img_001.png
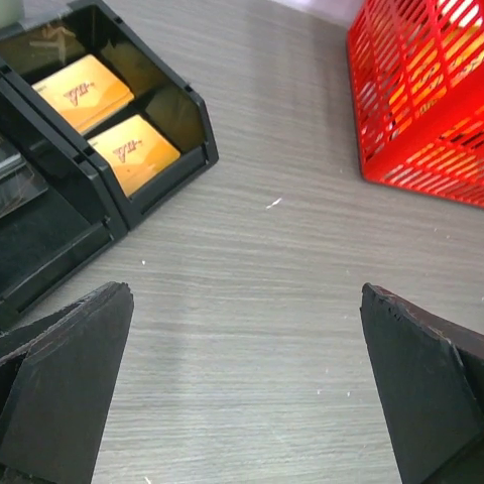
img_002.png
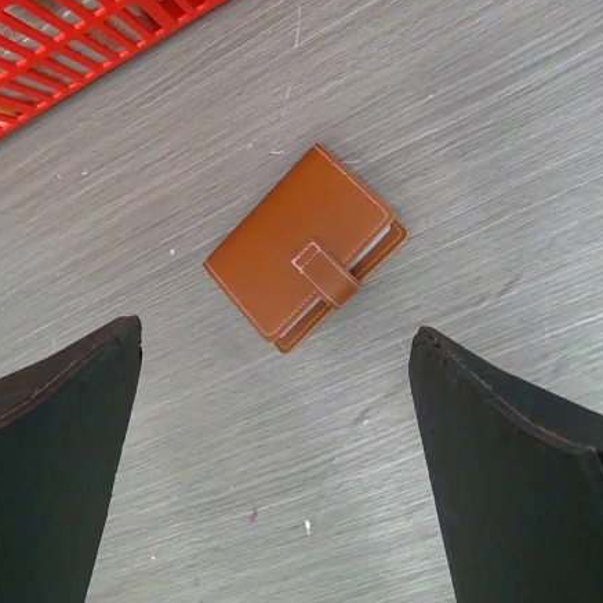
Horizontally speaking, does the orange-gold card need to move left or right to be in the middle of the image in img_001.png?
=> right
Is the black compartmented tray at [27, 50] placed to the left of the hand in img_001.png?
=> yes
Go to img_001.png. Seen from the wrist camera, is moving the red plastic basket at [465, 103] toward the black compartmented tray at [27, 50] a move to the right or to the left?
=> left
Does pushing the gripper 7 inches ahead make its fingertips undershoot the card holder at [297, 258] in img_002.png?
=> no
